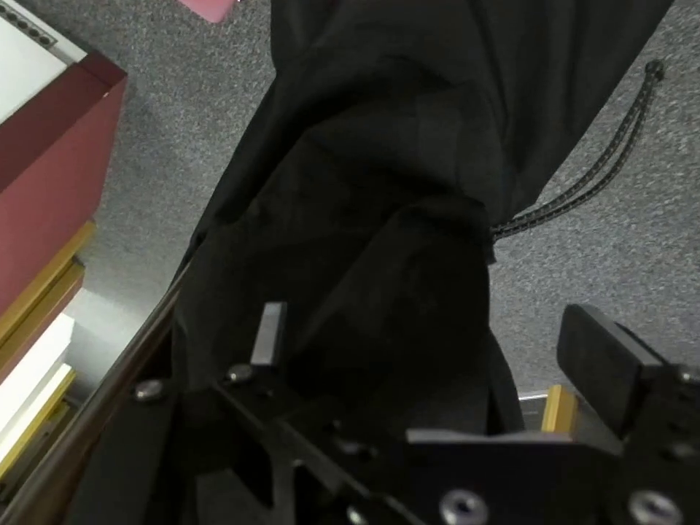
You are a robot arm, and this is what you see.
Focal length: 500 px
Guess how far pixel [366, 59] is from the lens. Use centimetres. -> 33.6 centimetres
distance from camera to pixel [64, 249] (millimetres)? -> 3170 millimetres
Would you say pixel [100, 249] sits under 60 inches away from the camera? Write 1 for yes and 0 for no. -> 0
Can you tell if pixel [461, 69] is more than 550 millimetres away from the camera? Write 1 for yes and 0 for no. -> 0
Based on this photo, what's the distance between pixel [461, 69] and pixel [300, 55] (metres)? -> 0.114 metres
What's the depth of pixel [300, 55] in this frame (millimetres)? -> 350 millimetres
